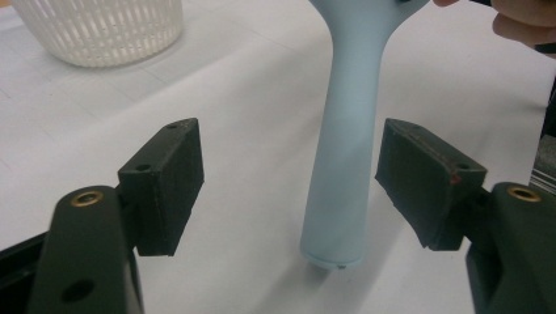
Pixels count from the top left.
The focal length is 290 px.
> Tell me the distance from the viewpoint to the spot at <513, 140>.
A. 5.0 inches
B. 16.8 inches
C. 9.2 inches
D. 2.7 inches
C.
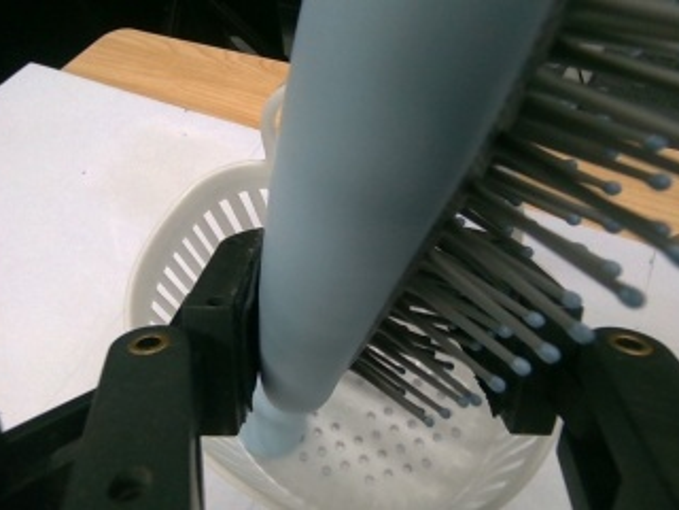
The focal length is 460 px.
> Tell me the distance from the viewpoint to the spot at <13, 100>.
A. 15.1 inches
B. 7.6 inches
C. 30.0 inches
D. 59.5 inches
A.
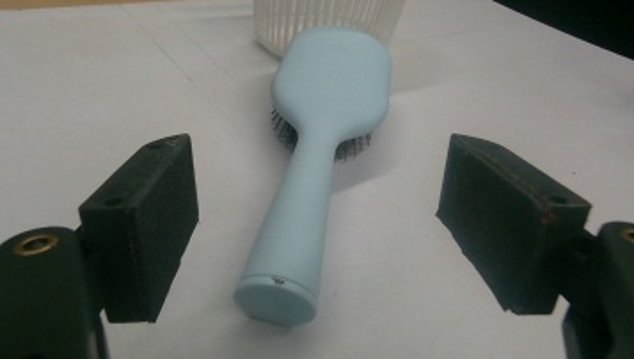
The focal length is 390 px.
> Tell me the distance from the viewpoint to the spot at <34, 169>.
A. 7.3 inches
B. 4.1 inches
A.
